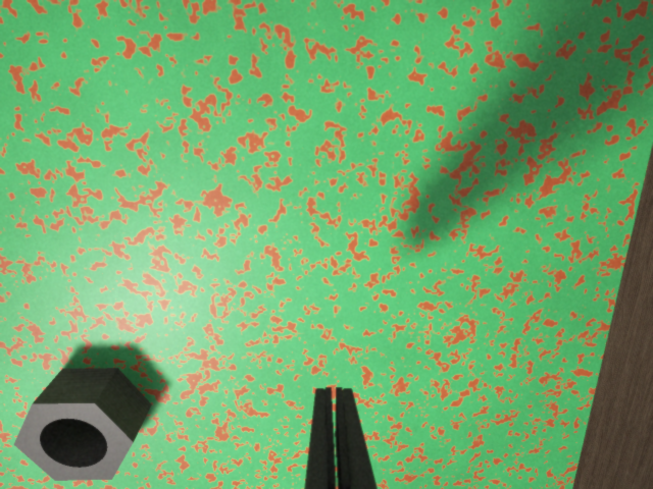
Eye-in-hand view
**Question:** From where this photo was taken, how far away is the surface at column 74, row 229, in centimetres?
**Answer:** 14.8

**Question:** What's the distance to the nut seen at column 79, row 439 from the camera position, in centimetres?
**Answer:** 17.2

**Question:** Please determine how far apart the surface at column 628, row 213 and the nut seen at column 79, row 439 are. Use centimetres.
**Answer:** 23.5

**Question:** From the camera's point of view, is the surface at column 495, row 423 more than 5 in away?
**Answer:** Yes.

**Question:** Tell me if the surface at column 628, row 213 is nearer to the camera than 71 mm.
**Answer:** No.

